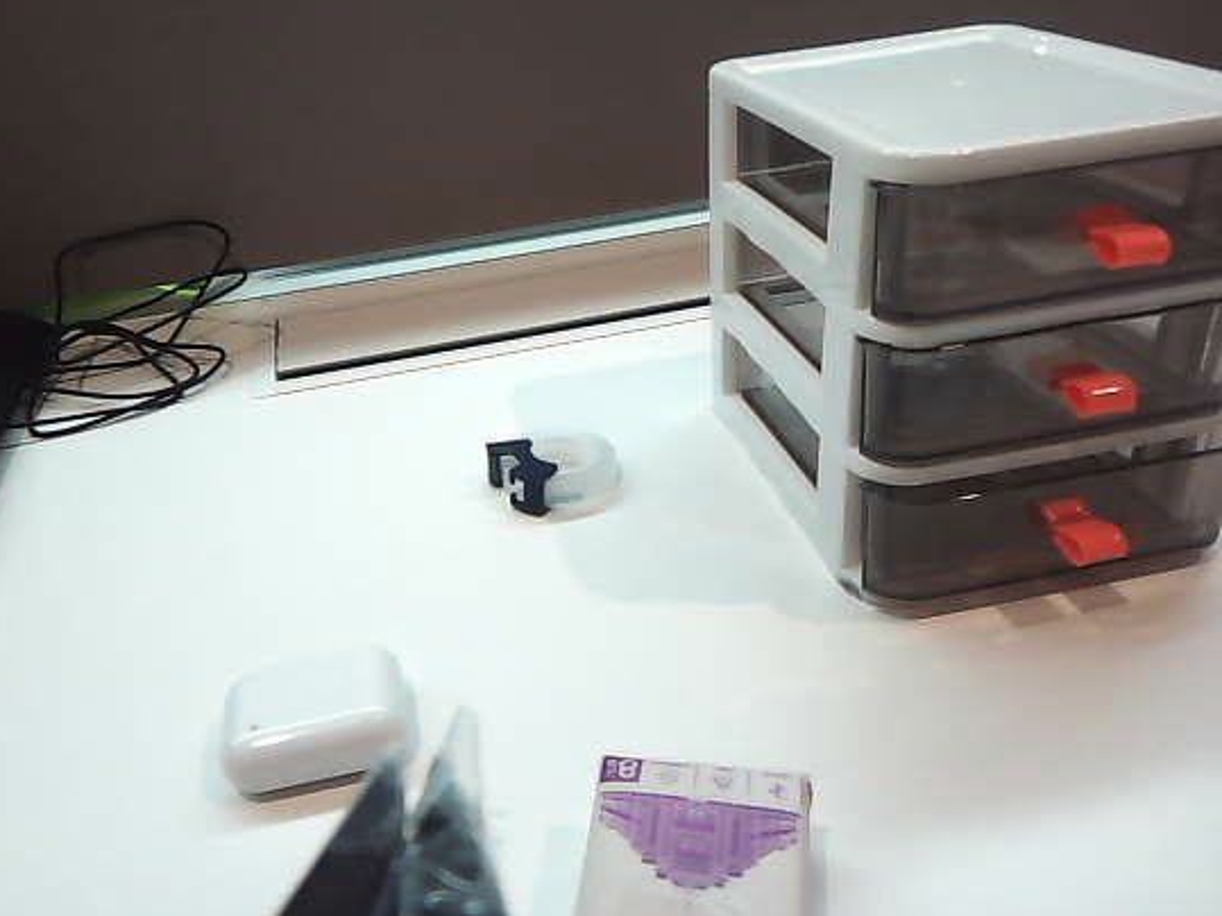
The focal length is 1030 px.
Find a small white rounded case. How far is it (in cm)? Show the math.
Position in the image: (318, 722)
Edge pixels: (223, 742), (413, 699)
Apparent size = √((413 − 223)² + (742 − 699)²) = 195 px
Physical size ≈ 5.6 cm
Distance from the camera = focal length × physical size ÷ apparent size = 1030 × 5.6 ÷ 195 = 29.6 cm
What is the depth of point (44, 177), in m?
0.606
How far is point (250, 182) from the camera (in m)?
0.631
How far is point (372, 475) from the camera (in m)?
0.463
